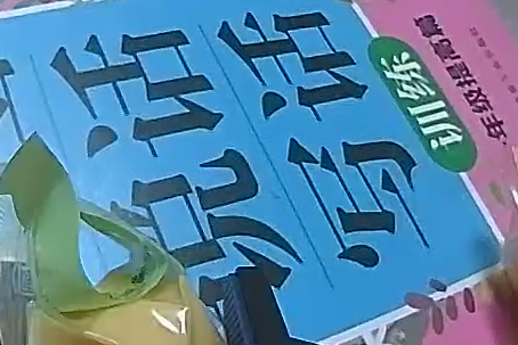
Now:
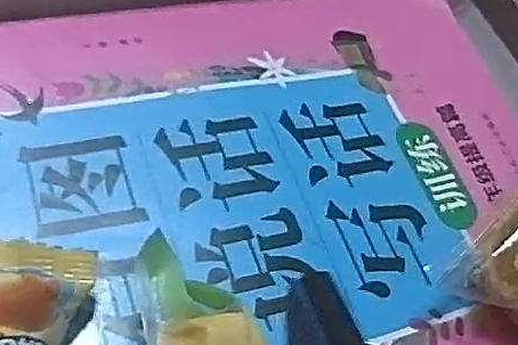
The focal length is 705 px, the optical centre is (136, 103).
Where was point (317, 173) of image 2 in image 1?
[272, 102]
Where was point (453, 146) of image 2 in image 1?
[439, 66]
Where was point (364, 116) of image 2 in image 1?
[327, 29]
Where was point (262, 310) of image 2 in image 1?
[210, 293]
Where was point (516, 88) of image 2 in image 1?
out of view
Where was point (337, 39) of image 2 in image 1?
out of view
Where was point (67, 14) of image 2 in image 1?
out of view
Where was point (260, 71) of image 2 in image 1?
out of view
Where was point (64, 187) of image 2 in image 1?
out of view
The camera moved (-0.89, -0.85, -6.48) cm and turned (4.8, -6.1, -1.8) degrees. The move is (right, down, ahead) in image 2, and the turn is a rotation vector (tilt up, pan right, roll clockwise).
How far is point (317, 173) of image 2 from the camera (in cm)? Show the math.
Match in image 1: (272, 102)
Lens distortion: too large to triangulate
Depth by eye ≈ 25.2 cm
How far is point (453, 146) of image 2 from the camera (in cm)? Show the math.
Match in image 1: (439, 66)
Lens distortion: too large to triangulate
Depth by eye ≈ 26.8 cm
